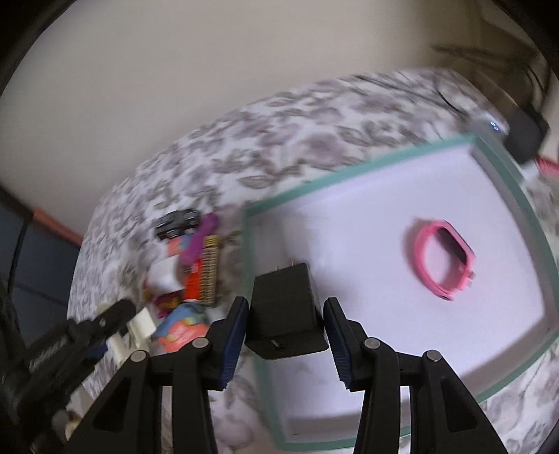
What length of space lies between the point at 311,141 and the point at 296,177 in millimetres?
65

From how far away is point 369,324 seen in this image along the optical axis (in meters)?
0.158

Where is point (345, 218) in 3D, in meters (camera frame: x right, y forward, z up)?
(0.061, 0.203, 0.027)

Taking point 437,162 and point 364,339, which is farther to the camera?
point 437,162

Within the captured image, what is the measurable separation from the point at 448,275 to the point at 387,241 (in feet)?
0.214

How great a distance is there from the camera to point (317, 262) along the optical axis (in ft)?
0.647

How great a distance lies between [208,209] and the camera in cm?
29.2

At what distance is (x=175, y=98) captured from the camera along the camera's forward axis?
1.205 ft

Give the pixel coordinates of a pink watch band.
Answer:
[443,262]

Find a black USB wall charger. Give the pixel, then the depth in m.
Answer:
(284, 307), 0.112 m

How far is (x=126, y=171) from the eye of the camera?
56.0 cm

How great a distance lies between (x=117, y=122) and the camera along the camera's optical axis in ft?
1.300

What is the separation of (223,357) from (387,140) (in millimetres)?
274

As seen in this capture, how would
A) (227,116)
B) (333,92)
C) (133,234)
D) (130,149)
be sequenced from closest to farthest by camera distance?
(333,92)
(133,234)
(227,116)
(130,149)

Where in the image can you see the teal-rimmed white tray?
(509, 196)

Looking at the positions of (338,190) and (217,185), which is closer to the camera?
(338,190)

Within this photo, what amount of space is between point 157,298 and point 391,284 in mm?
255

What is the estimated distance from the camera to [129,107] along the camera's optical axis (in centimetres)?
36.2

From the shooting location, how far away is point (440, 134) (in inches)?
7.63

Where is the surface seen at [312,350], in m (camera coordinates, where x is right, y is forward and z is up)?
(0.017, 0.111, -0.059)
